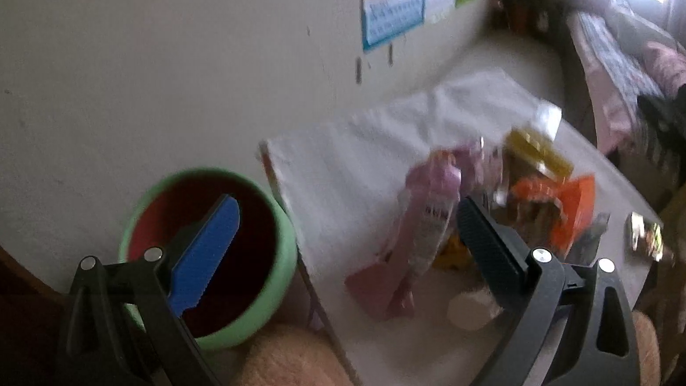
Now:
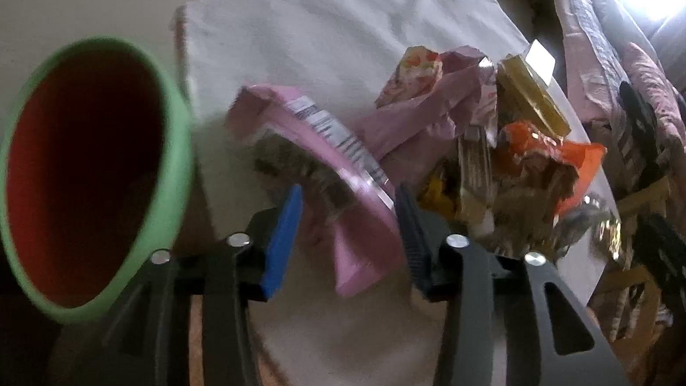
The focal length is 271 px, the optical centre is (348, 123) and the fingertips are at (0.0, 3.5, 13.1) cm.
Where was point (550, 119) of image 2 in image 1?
[553, 168]
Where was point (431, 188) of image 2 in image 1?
[453, 243]
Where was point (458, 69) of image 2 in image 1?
[460, 159]
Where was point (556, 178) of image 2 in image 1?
[541, 214]
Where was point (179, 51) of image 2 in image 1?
[270, 176]
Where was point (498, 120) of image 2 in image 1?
[509, 183]
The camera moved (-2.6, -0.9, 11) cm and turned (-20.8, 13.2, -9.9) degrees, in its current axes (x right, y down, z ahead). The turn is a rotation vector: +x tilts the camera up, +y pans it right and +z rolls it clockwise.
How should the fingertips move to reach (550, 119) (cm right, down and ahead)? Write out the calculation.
Match in image 1: (553, 168)
Lens distortion: large, but it has little effect on this depth
With the camera's turn undone = (553, 168) rotated by (20.8, -13.2, 9.9) degrees = (465, 94)
Disparity in x = 465 - 550 = -85 px
Pixels from centre = 465 - 348 = 117 px
Depth = (focal length * move right - pixels from centre * move ahead) / disparity = (271 * (-2.6) - 117 * 11) / (-85) = (-704.6 - 1287) / (-85) = -1991.6 / (-85) = 23.4 cm
Right of the camera ≈ 22.1 cm
Down from the camera ≈ -0.5 cm
From the fingertips = (right, down, depth) - fingertips = (22.1, -0.5, 23.4) - (0.0, 3.5, 13.1) = (22.1, -4.0, 10.3) cm
If I closed now, would that point be between the fingertips? no
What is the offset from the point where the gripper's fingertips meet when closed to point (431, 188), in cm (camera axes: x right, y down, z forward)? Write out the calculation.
Match in image 1: (453, 243)
Lens distortion: too large to triangulate
Estimated depth ≈ 17.5 cm
Right of the camera ≈ 5.7 cm
Down from the camera ≈ 4.4 cm
From the fingertips = (right, down, depth) - fingertips = (5.7, 4.4, 17.5) - (0.0, 3.5, 13.1) = (5.7, 0.9, 4.4) cm
If I closed now, would that point be between the fingertips? no
